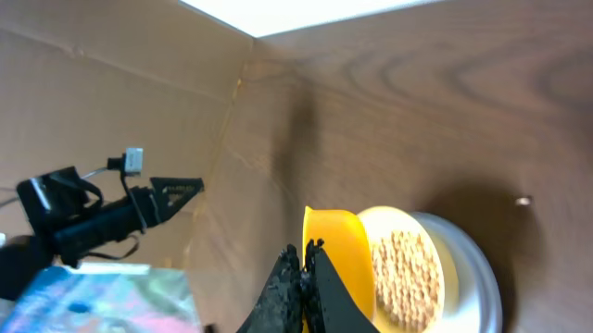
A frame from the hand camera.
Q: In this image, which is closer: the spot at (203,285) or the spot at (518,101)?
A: the spot at (518,101)
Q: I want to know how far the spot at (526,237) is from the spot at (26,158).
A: 101.7cm
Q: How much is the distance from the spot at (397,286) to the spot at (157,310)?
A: 104.4cm
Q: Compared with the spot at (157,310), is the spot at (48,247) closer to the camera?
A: yes
